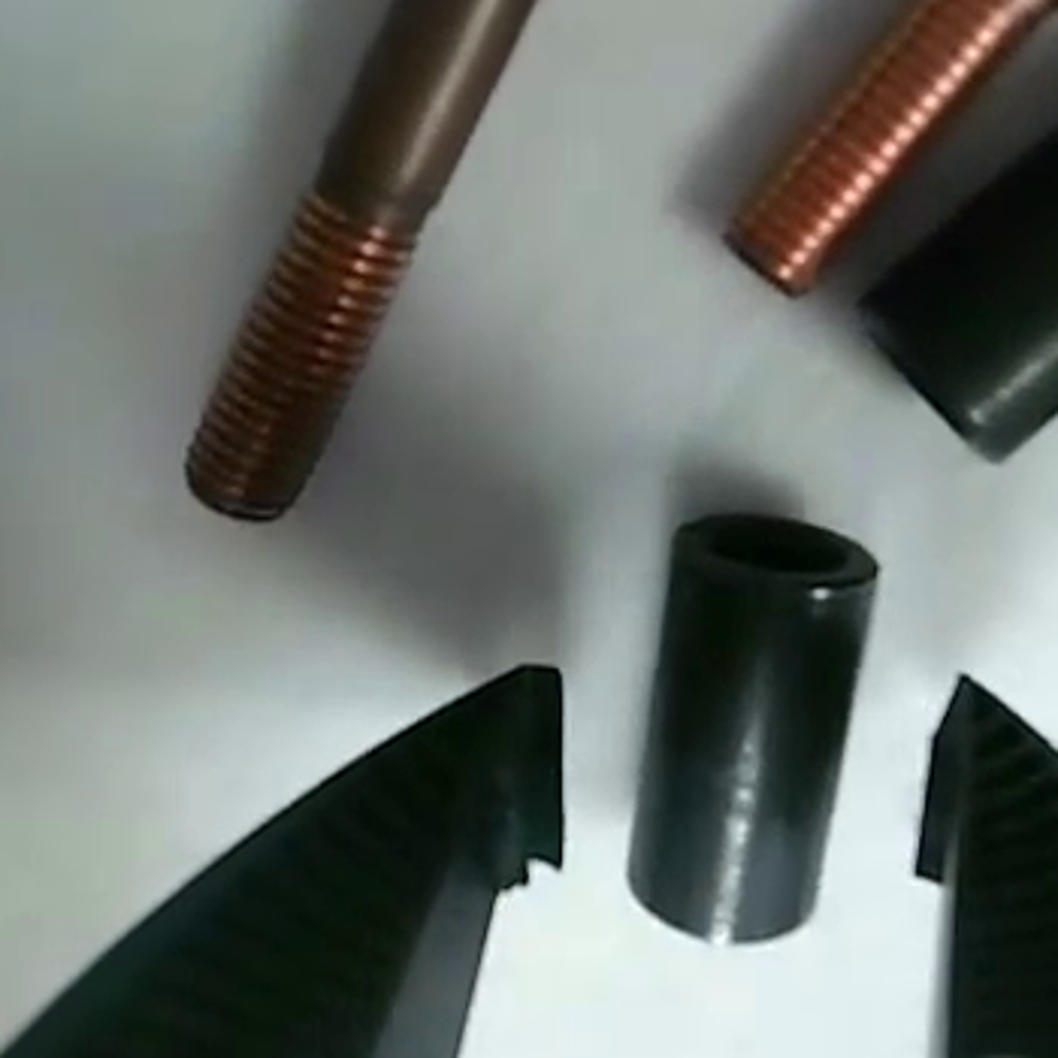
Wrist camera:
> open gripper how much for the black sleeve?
1.7 centimeters
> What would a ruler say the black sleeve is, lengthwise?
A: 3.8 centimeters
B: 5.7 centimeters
A
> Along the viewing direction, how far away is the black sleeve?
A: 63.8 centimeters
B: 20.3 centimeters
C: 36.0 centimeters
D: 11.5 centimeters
D
